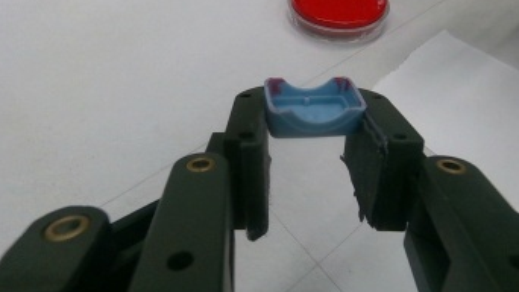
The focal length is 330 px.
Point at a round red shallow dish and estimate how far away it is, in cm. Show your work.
Location: (337, 0)
Endpoints: (290, 1), (387, 1)
Span in the image = 387 − 290 = 97 px
True span ≈ 7.6 cm
Depth = focal length × true span / span in the image = 330 × 7.6 / 97 = 25.9 cm
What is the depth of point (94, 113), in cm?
20.3
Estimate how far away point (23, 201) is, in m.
0.167
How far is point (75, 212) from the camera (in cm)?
6.3
